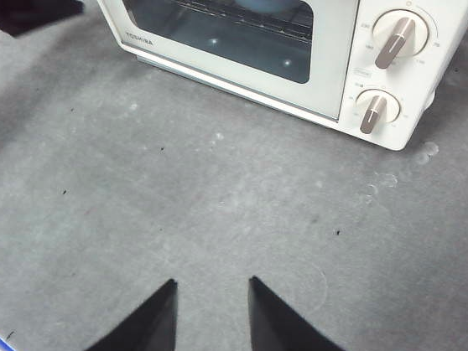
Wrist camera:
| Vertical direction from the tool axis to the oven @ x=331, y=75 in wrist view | up |
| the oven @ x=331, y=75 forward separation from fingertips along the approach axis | 24.2 cm |
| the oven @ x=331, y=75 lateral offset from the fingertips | 10.4 cm right |
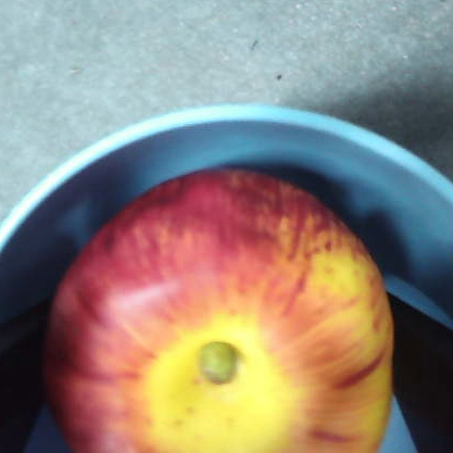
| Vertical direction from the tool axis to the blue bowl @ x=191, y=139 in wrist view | up |
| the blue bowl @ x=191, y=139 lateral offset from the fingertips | 0.7 cm left |
